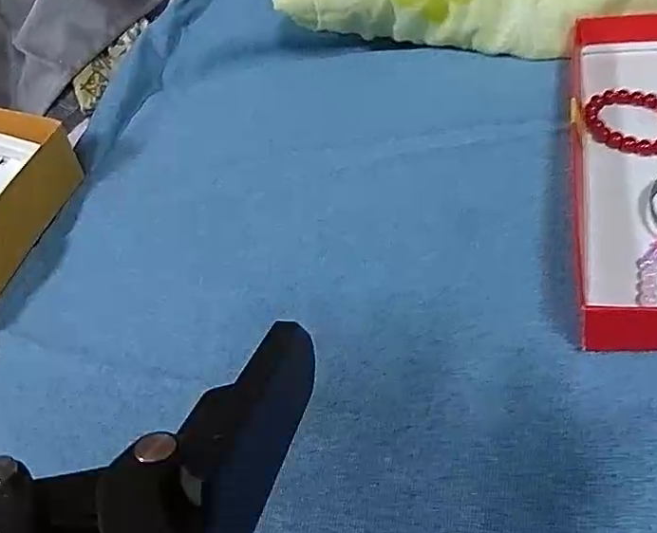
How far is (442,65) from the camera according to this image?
42.8 centimetres

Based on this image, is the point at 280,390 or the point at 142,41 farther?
the point at 142,41

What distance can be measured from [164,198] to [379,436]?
0.828ft

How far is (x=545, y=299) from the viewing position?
25.7cm

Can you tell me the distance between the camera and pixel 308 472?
0.24 metres

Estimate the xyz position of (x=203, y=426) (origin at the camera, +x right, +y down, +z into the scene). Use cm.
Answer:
(-2.1, 2.5, 8.8)

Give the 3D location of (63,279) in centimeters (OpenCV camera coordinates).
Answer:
(-19.4, 1.5, 39.3)

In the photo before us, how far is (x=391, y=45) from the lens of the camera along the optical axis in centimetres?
47.7

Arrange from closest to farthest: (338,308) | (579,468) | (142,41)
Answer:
(579,468) → (338,308) → (142,41)

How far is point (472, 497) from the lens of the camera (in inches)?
8.24

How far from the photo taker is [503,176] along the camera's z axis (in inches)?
12.62

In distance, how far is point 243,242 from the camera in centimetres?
35.4

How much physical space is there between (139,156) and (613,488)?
1.396 feet

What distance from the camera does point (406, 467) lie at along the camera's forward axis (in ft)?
0.74

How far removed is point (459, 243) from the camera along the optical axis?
29.9 cm

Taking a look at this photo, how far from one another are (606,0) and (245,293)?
1.063ft

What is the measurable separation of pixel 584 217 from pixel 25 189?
410 mm

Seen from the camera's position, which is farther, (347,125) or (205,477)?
(347,125)

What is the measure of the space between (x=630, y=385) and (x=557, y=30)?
283mm

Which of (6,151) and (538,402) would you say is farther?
(6,151)

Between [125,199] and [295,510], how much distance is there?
287 millimetres

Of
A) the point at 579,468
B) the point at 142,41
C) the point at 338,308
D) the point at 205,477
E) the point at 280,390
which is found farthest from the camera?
the point at 142,41

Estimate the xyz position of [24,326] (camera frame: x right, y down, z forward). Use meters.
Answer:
(-0.219, 0.049, 0.373)
